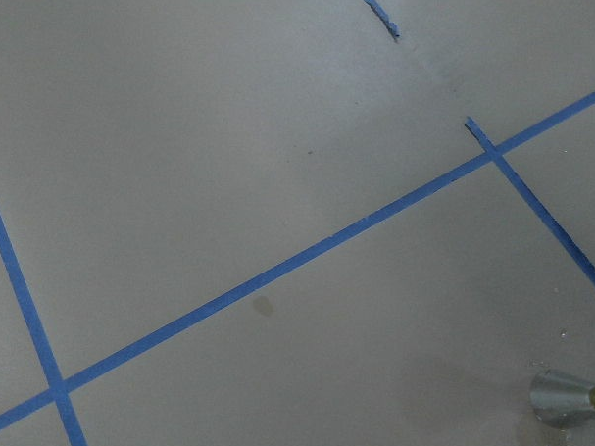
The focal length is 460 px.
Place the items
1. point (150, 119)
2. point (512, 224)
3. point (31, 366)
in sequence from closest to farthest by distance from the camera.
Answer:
point (31, 366)
point (512, 224)
point (150, 119)

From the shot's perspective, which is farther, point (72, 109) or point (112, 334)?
point (72, 109)

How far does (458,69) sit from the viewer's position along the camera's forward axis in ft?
1.45

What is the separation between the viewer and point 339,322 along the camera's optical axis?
0.35 meters

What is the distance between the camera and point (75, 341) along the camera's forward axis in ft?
1.12

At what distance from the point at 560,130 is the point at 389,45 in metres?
0.18

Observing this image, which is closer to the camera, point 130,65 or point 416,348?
point 416,348

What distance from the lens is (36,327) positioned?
0.34 metres

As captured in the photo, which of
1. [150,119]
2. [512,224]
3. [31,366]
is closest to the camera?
[31,366]

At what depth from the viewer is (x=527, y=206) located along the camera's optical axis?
15.45 inches

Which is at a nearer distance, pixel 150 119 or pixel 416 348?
pixel 416 348

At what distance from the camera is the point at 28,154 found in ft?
1.30

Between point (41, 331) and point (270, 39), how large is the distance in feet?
1.08

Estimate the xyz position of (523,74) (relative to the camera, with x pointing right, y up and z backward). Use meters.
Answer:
(0.218, 0.143, -0.442)

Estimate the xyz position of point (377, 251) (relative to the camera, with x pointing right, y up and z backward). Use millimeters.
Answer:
(66, -23, -374)

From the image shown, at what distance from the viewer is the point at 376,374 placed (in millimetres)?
339

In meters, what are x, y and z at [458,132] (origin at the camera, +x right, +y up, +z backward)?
(0.146, 0.082, -0.416)

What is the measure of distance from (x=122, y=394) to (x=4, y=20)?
0.38m

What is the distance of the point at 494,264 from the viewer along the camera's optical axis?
373 millimetres

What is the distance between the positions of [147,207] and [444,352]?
0.869 feet

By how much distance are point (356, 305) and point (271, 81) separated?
222 millimetres

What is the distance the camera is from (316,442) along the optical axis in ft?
1.05

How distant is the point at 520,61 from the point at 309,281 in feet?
1.00
